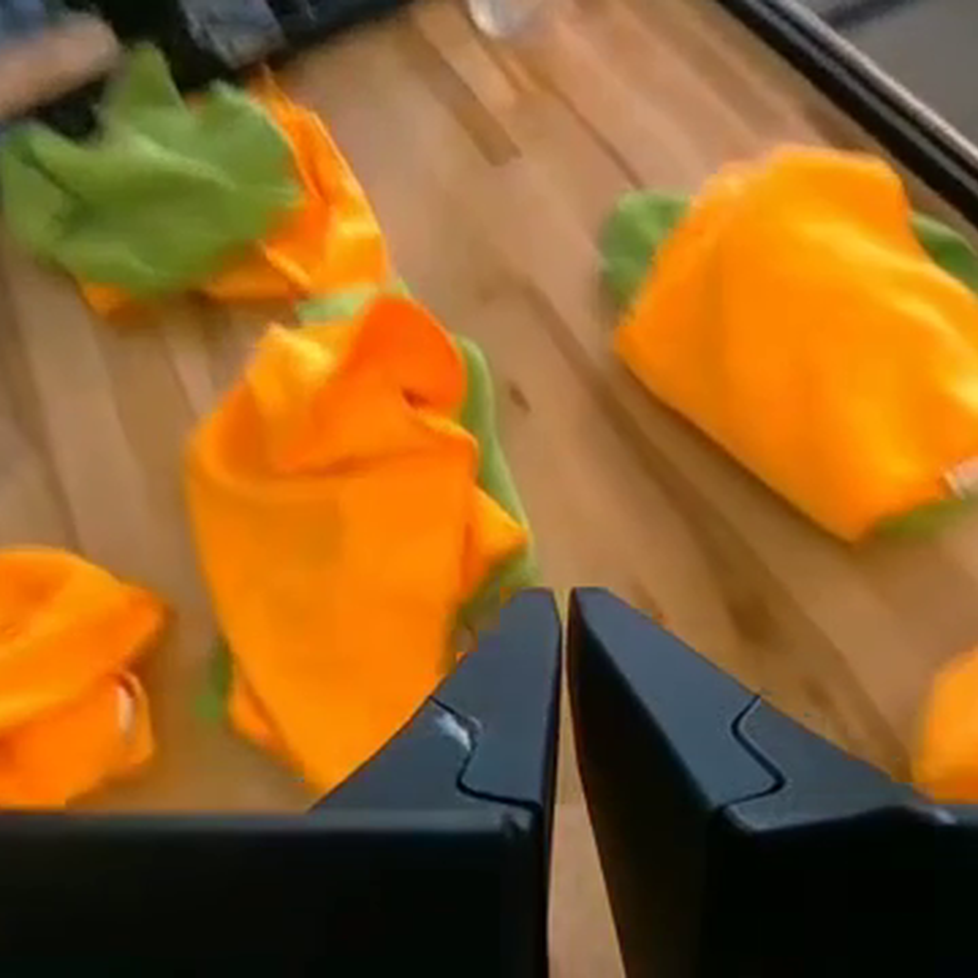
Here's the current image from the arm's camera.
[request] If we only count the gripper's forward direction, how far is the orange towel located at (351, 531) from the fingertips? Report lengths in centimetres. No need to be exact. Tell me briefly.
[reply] 29 cm more.
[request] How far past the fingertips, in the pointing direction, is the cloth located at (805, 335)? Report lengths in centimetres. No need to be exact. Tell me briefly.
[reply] Around 32 cm forward.
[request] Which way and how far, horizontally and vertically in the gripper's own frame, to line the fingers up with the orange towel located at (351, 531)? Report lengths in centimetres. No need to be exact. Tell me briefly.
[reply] Shift 8 cm left and 11 cm down.
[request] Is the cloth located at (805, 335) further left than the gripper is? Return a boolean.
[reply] false
